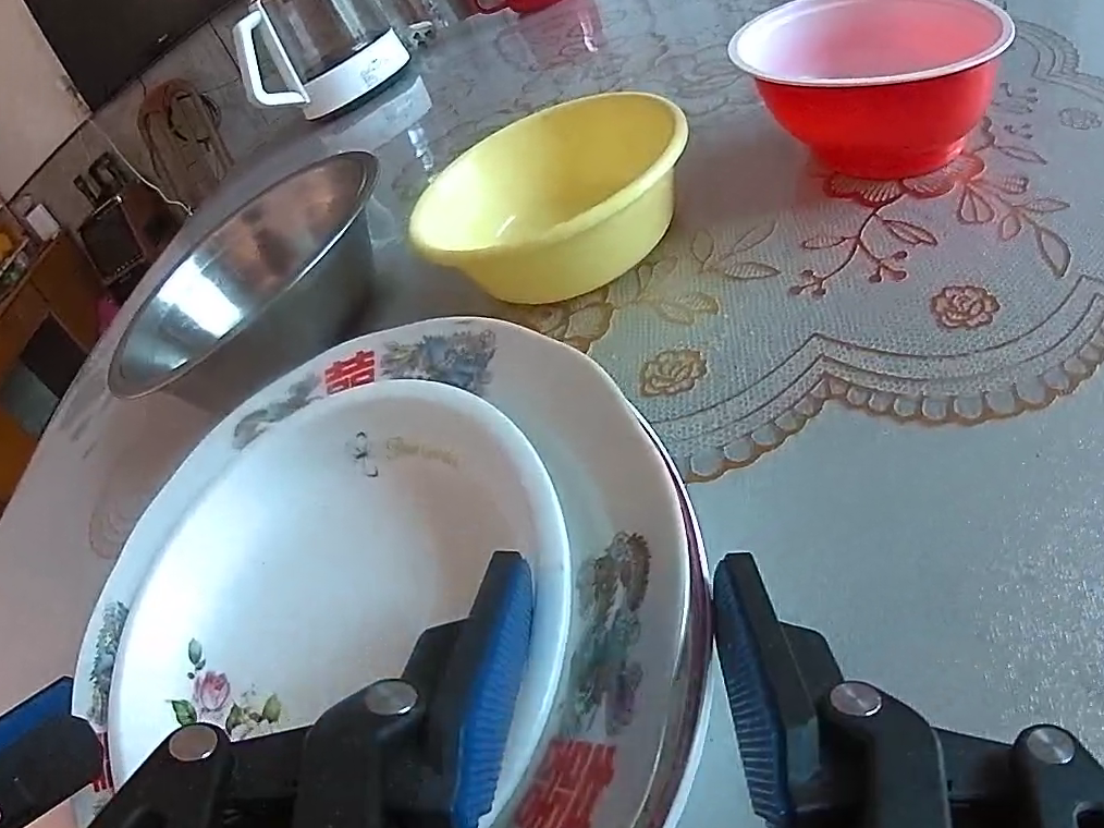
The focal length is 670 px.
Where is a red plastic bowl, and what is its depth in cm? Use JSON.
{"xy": [916, 76], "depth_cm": 18.8}
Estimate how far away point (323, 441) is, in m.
0.195
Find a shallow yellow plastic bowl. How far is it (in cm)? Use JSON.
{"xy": [559, 199], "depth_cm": 29.4}
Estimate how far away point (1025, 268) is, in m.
0.188
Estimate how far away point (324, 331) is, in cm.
27.8
